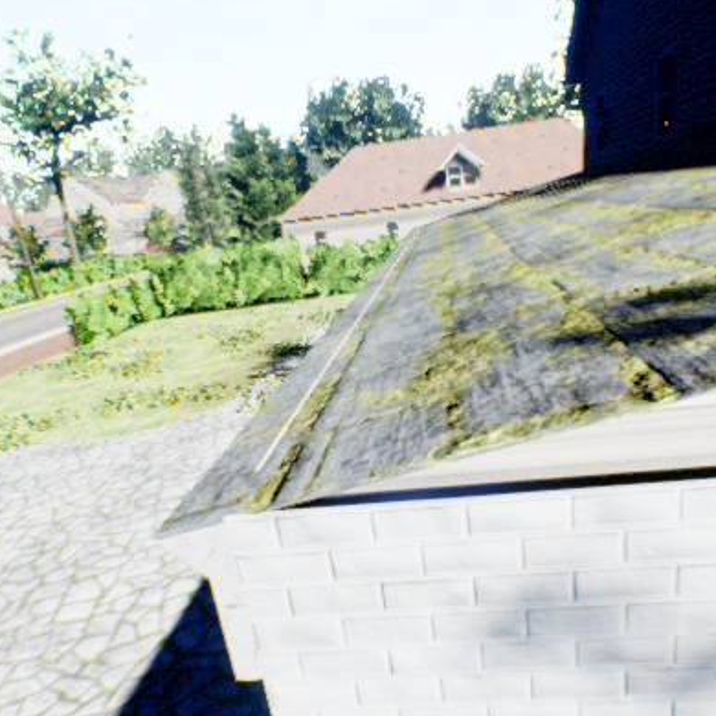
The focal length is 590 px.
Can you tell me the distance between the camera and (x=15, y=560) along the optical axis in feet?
27.1

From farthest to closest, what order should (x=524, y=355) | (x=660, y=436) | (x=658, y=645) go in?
(x=524, y=355) > (x=658, y=645) > (x=660, y=436)

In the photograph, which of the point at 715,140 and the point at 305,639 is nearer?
the point at 305,639

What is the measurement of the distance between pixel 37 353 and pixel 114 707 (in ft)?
64.9

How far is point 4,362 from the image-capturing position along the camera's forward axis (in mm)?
20767

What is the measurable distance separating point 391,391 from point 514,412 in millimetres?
467

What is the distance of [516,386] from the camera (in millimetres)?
1248

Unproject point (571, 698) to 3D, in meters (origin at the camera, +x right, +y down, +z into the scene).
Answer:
(0.44, 0.70, 1.13)

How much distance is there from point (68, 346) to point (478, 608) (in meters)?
25.8

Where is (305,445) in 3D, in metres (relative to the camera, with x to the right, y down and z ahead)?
(-0.12, 0.21, 1.36)

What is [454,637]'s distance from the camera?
1127mm

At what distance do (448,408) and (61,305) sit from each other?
148ft

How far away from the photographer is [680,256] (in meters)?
1.86

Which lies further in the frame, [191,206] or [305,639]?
[191,206]

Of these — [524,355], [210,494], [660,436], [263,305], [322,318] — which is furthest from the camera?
[263,305]

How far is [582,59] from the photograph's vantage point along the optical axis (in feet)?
59.7

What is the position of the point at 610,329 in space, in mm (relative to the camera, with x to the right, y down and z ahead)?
(616, -66, 1395)

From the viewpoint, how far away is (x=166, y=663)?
5731 mm

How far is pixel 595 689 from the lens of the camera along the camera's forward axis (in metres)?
1.11

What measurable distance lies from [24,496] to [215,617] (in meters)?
5.86

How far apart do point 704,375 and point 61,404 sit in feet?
56.7

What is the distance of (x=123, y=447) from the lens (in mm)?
12105

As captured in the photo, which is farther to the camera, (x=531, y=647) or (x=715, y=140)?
(x=715, y=140)
